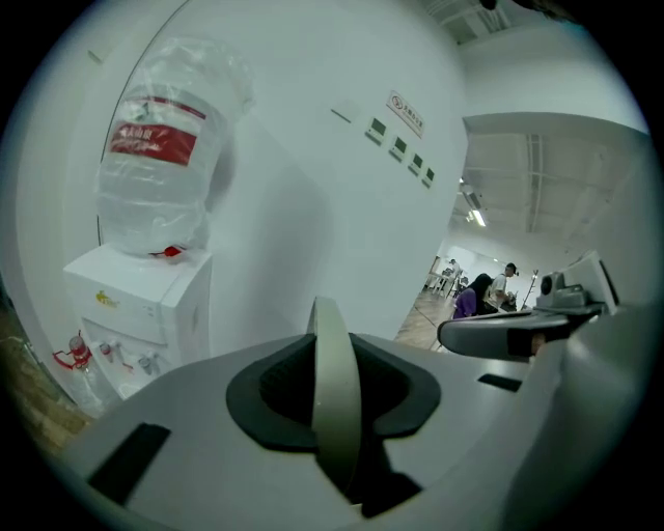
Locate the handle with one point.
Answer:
[334,385]

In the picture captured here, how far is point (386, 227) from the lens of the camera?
2.154ft

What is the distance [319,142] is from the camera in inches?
16.67

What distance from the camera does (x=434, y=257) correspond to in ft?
3.040

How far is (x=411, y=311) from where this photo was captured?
2.756m

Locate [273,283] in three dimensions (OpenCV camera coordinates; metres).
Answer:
(-0.202, 0.074, 0.528)

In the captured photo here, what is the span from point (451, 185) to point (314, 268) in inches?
38.43

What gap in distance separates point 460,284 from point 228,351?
626.3cm

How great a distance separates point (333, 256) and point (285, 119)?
0.487 meters

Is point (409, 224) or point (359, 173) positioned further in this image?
point (409, 224)

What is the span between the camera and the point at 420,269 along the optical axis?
893 mm

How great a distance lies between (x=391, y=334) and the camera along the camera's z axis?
40.98 inches

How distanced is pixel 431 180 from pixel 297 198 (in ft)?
2.307

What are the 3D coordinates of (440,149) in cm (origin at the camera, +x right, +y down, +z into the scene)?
(59.9, -61.9, 64.1)

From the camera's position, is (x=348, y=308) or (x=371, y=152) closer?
(x=371, y=152)

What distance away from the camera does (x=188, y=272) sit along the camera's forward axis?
0.863 ft

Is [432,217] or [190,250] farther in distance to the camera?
[432,217]

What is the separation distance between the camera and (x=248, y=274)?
1.574 ft
